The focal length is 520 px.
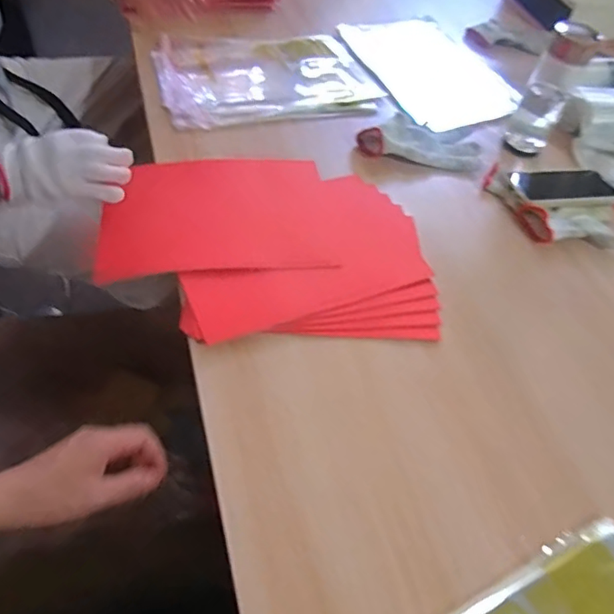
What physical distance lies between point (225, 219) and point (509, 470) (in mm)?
430

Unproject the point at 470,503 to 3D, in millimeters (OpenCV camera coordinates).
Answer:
(157, 189, 495)

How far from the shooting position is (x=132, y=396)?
1151 mm

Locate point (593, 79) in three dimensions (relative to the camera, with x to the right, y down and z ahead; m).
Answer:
(0.496, -0.393, 0.894)

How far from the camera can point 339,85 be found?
0.93 metres

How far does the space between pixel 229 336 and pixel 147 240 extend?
0.540 feet

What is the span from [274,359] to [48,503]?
0.25 meters

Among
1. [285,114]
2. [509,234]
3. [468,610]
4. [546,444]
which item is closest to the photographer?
[468,610]

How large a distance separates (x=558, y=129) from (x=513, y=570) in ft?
2.48

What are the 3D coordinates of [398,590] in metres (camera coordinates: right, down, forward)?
(0.078, 0.243, 0.443)

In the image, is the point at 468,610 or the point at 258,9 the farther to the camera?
the point at 258,9

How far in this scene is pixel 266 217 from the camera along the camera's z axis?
0.66 meters

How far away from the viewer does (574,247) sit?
711mm

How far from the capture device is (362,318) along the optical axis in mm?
601

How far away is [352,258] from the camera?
0.65 meters

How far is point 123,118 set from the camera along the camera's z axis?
105.6 centimetres

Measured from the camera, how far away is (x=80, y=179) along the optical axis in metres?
0.64

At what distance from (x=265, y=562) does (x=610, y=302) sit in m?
0.53

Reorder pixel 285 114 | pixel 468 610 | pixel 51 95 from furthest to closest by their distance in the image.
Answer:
pixel 51 95 > pixel 285 114 > pixel 468 610

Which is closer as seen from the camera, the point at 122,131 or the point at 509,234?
the point at 509,234

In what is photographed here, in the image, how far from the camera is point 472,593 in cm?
44.0

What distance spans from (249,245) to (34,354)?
59.4cm

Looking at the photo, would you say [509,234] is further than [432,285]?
Yes
